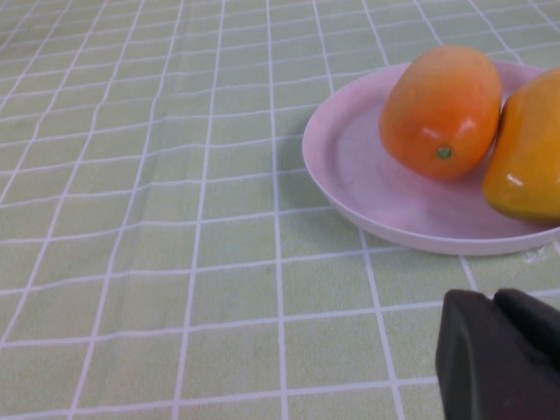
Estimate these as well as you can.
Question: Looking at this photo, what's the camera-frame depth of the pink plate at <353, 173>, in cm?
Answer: 34.0 centimetres

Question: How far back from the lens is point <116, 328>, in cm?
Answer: 27.6 centimetres

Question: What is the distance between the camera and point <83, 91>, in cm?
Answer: 47.9 centimetres

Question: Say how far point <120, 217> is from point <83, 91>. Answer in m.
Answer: 0.190 metres

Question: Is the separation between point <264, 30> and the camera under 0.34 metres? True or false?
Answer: false

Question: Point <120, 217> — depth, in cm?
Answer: 34.2 centimetres

